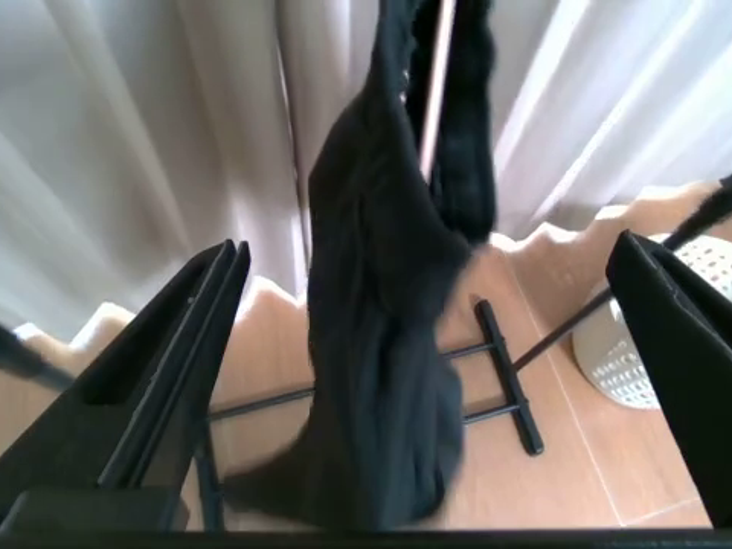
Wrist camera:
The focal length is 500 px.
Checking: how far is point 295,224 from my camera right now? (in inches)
43.8 in
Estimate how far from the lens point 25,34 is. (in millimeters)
610 mm
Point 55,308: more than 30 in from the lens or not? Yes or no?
yes
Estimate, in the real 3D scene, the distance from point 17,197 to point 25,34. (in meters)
0.329 m
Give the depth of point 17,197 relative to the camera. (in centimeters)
84.3 cm
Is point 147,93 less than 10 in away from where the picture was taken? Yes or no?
no
